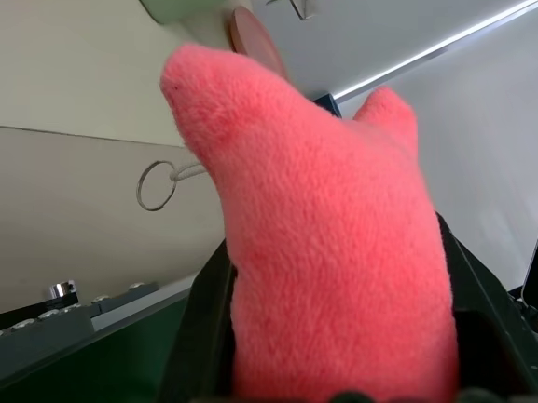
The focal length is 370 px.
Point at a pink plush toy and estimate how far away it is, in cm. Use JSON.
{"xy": [342, 298], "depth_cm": 5.6}
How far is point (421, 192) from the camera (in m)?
0.07
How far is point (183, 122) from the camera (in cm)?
6.6
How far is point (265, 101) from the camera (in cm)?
6.4
